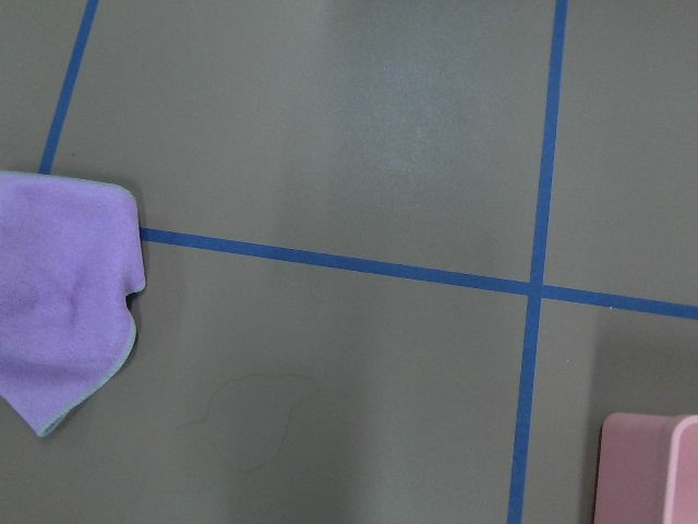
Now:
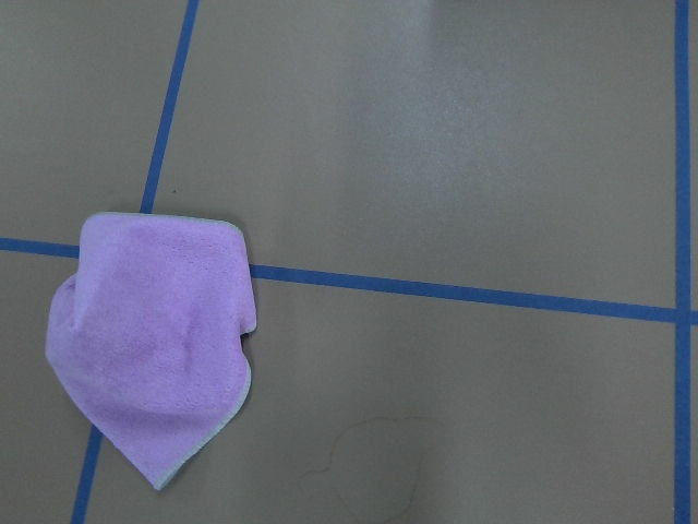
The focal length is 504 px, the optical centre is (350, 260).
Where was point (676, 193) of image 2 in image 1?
[539, 178]
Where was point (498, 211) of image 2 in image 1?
[379, 187]
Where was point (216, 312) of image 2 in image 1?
[102, 271]
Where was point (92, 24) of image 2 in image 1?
out of view
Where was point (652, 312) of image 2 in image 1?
[508, 285]
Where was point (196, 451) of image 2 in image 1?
[80, 402]
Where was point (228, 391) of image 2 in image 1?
[111, 345]
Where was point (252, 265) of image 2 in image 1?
[144, 229]
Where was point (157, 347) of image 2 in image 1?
[40, 301]
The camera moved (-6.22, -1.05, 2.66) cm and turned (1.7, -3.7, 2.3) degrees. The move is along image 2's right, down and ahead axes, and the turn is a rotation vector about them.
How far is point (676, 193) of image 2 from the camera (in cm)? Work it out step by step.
Same point in image 1: (539, 178)
Lens distortion: small
Corrected for the turn = (539, 178) rotated by (-1.7, 3.7, -2.3) degrees = (573, 183)
Disparity in x = 573 − 676 = -103 px
Pixels from centre = 573 − 350 = 223 px
Depth = (focal length × move right − pixels from centre × move ahead) ÷ disparity = (504 × (-6.22) − 223 × 2.66) ÷ (-103) = (-3134.88 − 593.18) ÷ (-103) = -3728.06 ÷ (-103) = 36.2 cm
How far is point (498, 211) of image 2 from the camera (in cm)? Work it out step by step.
Same point in image 1: (379, 187)
Lens distortion: small
Corrected for the turn = (379, 187) rotated by (-1.7, 3.7, -2.3) degrees = (409, 200)
Disparity in x = 409 − 498 = -89 px
Pixels from centre = 409 − 350 = 59 px
Depth = (focal length × move right − pixels from centre × move ahead) ÷ disparity = (504 × (-6.22) − 59 × 2.66) ÷ (-89) = (-3134.88 − 156.94) ÷ (-89) = -3291.82 ÷ (-89) = 37.0 cm
